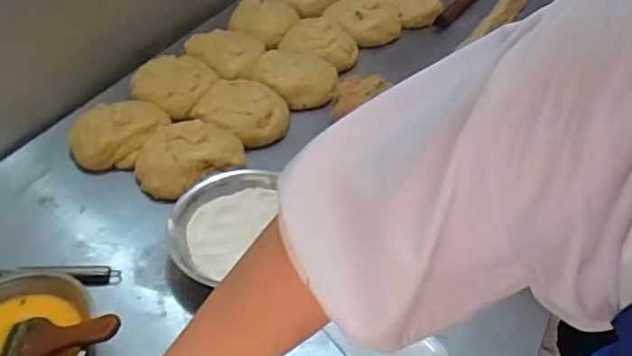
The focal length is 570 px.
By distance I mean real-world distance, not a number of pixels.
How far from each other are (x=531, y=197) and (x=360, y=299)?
11.9 centimetres

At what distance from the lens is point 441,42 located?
1.133 metres

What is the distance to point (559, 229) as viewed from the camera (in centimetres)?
27.0

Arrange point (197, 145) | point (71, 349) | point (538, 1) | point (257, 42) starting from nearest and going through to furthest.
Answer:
point (71, 349), point (197, 145), point (257, 42), point (538, 1)

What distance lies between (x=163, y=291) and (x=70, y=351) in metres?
0.132

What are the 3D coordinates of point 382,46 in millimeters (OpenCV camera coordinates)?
(128, -253, 1098)

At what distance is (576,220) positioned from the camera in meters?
0.260

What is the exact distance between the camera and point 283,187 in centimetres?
37.1

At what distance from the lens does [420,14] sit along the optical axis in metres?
1.127

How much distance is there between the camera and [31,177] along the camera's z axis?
832 mm

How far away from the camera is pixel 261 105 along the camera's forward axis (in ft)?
2.925

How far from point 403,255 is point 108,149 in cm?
61.4

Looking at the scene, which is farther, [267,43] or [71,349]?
[267,43]

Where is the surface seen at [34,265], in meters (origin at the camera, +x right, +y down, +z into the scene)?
(-0.359, 0.111, 0.727)

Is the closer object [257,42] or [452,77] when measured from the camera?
[452,77]

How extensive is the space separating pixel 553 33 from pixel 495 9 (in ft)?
3.270

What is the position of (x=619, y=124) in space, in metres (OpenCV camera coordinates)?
(0.121, -0.021, 0.227)

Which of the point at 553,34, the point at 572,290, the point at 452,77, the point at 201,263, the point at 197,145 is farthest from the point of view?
the point at 197,145

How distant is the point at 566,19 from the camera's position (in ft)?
0.819

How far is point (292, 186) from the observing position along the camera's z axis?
36.6cm

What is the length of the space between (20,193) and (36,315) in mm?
239

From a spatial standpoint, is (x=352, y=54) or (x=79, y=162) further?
(x=352, y=54)

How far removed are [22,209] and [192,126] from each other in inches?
10.25
